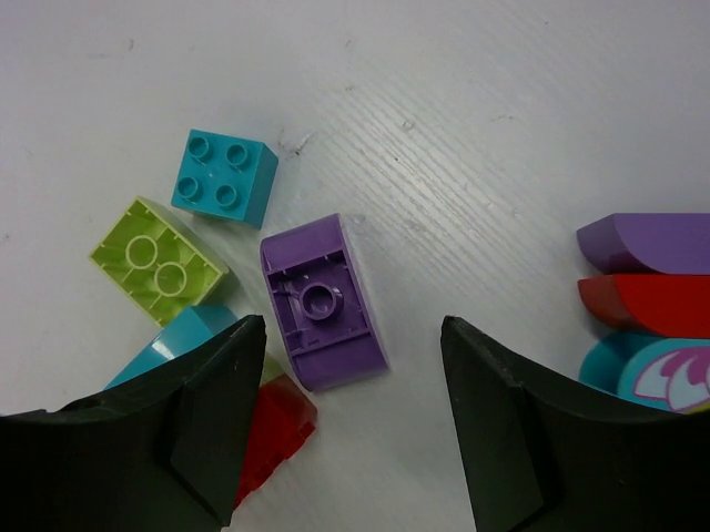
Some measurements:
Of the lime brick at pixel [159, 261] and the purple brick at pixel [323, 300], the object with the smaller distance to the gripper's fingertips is the purple brick.
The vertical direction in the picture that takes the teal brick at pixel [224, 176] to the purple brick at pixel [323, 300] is down.
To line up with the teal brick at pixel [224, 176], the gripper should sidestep left.
